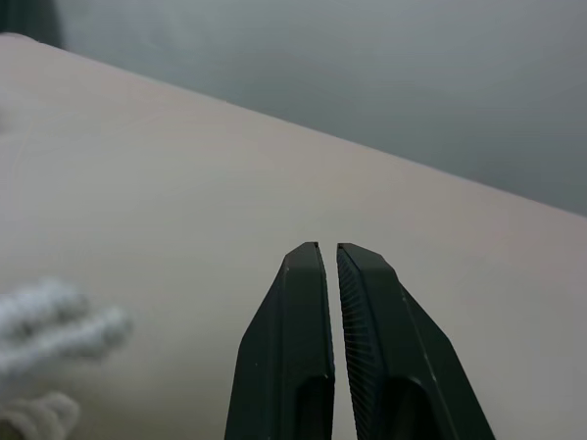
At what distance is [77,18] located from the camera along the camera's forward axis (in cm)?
82.4

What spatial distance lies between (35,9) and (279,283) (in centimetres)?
106.8

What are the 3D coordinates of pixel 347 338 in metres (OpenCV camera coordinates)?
(0.011, 0.024, 0.079)

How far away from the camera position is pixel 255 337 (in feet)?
0.21

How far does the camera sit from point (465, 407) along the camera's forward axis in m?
0.06

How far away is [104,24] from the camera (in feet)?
2.69

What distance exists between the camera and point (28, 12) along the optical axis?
32.96 inches

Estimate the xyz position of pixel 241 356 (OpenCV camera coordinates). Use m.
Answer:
(-0.009, 0.023, 0.064)

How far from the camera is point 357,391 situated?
0.07 metres

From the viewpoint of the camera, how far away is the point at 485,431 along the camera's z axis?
0.187 feet

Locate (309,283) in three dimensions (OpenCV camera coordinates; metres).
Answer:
(0.003, 0.012, 0.074)

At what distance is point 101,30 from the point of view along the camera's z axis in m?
0.82

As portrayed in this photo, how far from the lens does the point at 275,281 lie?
0.252 ft
